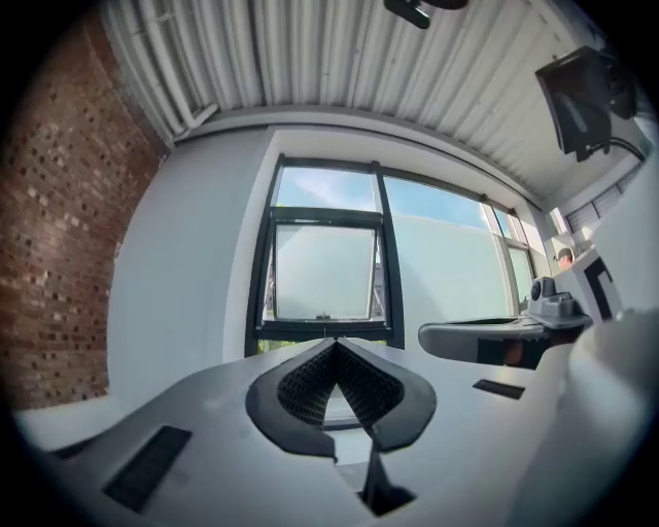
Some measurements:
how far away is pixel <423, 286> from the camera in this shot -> From the lens, pixel <423, 286> is about 1.15m away.
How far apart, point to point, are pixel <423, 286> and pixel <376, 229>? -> The distance of pixel <423, 286> from pixel <376, 229> is about 0.61m.
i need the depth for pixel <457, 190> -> Seen from the camera, pixel <457, 190> lies at a depth of 1.57m.
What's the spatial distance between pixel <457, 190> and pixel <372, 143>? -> In the real scene, pixel <457, 190> and pixel <372, 143> are separated by 1.29m, point to point.
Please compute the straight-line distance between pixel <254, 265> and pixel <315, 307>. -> In the real scene, pixel <254, 265> and pixel <315, 307> are separated by 0.61m, point to point.
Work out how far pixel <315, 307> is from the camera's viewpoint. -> Pixel <315, 307> lies at roughly 1.28m from the camera.
